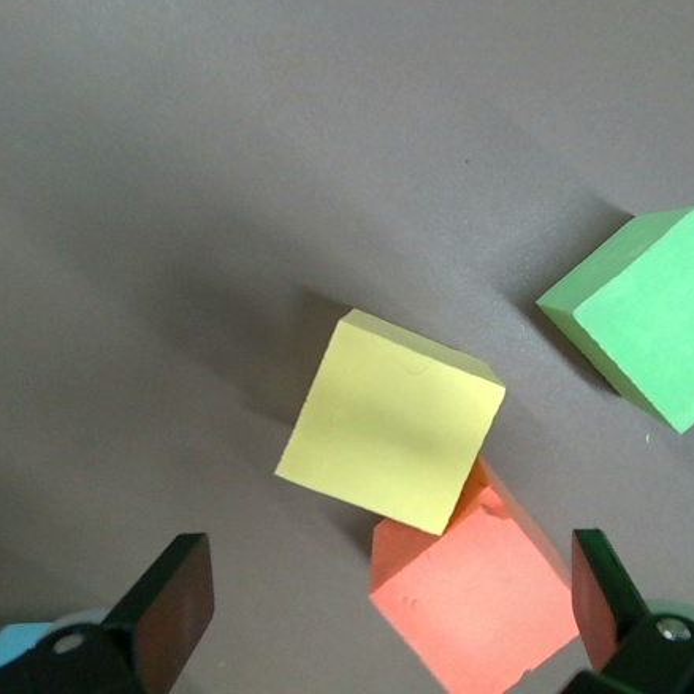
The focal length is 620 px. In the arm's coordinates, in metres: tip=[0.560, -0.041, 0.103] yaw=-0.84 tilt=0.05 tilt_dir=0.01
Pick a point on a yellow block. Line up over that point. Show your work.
Yellow block: at (400, 409)
Spot straight below the gripper: (396, 475)
Offset right in the picture ≈ 0.002 m
Offset up in the picture ≈ 0.023 m
Picture right, in the arm's axes = (cos(yaw), sin(yaw)) = (cos(-0.84), sin(-0.84)) = (0.667, -0.745)
Picture up, in the arm's axes = (-sin(yaw), cos(yaw)) = (0.745, 0.667)
Move = offset right × picture right + offset up × picture up = 0.002 × (0.667, -0.745) + 0.023 × (0.745, 0.667) = (0.018, 0.014) m
New position = tip + move = (0.560, -0.041) + (0.018, 0.014) = (0.578, -0.027) m
Distance to move = √(0.018² + 0.014²) = 0.023 m
Lined up before the move (within 0.02 m)? 0.023 ≥ 0.02, so no
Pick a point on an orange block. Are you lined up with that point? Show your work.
Orange block: at (477, 594)
Spot straight below the gripper: (396, 475)
Offset right in the picture ≈ 0.028 m
Offset up in the picture ≈ -0.042 m
Picture right, in the arm's axes = (cos(yaw), sin(yaw)) = (cos(-0.84), sin(-0.84)) = (0.667, -0.745)
Picture up, in the arm's axes = (-sin(yaw), cos(yaw)) = (0.745, 0.667)
Move = offset right × picture right + offset up × picture up = 0.028 × (0.667, -0.745) + (-0.042) × (0.745, 0.667) = (-0.013, -0.049) m
New position = tip + move = (0.560, -0.041) + (-0.013, -0.049) = (0.547, -0.090) m
Distance to move = √((-0.013)² + (-0.049)²) = 0.051 m
Lined up (within 0.02 m)? 0.051 ≥ 0.02, so no
